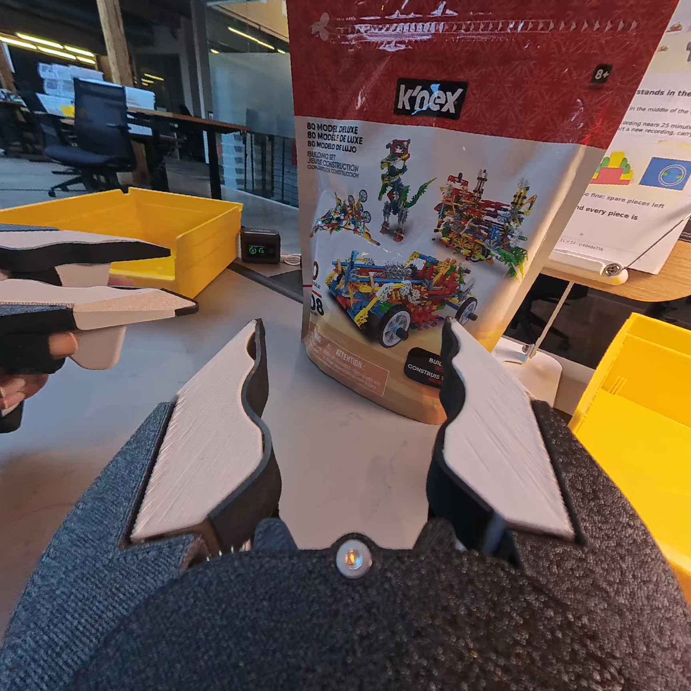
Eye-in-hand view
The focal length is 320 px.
Can you measure the point at 410,293 to the stand seen at 543,378 in inches?
10.0 inches
Depth to the stand seen at 543,378, please. Report lengths in inches.
16.0 inches
What's the z-distance of the point at 497,351 from the camera in inches?
17.5 inches
